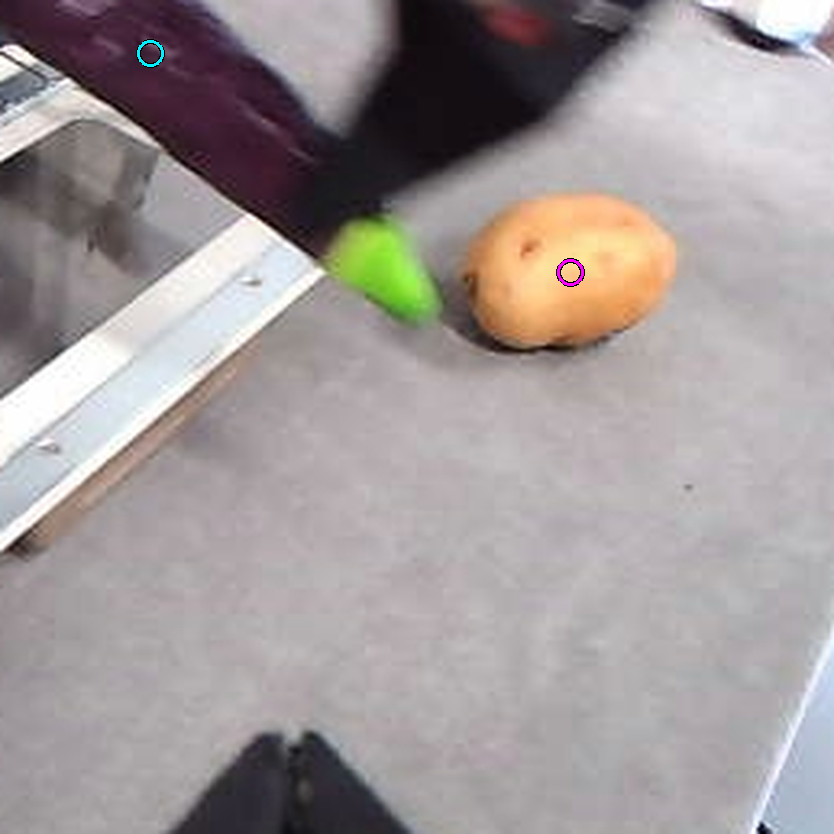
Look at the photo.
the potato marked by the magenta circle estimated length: 9cm.
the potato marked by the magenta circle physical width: 6cm.
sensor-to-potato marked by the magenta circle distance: 59cm.
